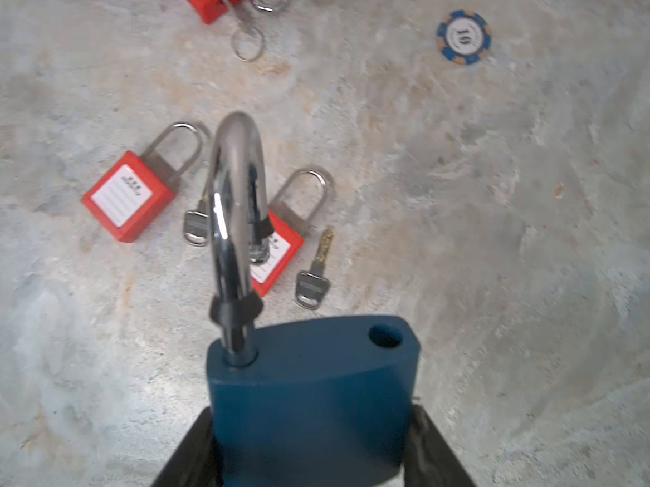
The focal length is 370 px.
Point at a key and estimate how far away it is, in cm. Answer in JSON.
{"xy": [312, 283], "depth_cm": 26.1}
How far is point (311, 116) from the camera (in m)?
0.277
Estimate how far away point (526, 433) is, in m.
0.253
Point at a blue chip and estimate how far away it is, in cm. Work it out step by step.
Position in the image: (464, 33)
Edge pixels: (451, 13), (476, 61)
Size in pixels = sqrt((476 - 451)**2 + (61 - 13)**2) = 54 px
Actual size ~ 4.0 cm
Distance from the camera = focal length * actual size / size in pixels = 370 * 4.0 / 54 = 27.4 cm
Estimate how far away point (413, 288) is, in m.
0.264
